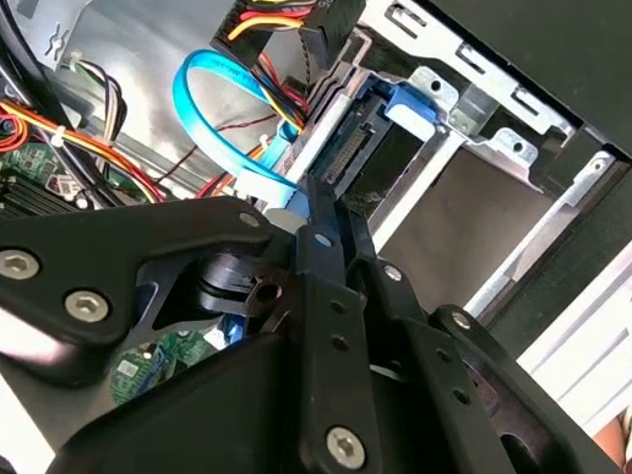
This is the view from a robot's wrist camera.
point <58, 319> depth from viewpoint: 64 mm
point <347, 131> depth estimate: 173 mm
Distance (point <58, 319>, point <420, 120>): 125 mm
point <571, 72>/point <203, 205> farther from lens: point <571, 72>
